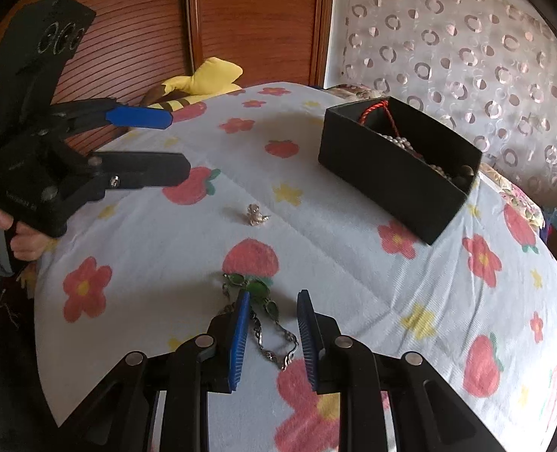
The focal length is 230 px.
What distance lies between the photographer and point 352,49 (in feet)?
5.134

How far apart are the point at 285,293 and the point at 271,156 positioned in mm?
139

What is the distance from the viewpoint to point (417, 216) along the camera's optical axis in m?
0.152

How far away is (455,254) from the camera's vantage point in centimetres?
15.1

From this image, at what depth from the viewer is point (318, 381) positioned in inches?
2.39

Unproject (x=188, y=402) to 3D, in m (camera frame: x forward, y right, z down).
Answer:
(0.043, -0.023, 0.044)

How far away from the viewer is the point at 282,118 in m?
0.280

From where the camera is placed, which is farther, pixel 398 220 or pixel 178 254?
pixel 398 220

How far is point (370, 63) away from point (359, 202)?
6.888 ft

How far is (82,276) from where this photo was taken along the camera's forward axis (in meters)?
0.127

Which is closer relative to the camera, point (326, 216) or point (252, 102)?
point (326, 216)

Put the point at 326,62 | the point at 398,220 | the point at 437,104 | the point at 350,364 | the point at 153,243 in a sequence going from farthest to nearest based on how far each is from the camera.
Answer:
the point at 326,62, the point at 437,104, the point at 398,220, the point at 153,243, the point at 350,364

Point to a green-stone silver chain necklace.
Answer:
[263,318]

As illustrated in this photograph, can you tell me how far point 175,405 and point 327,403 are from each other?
84mm

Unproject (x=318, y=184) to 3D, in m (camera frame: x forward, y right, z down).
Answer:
(0.194, 0.034, -0.035)

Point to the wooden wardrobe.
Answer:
[237,31]

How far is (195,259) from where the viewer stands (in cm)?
14.3

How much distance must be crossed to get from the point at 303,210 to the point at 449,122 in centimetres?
200.4

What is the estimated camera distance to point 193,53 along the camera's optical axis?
60.9 cm
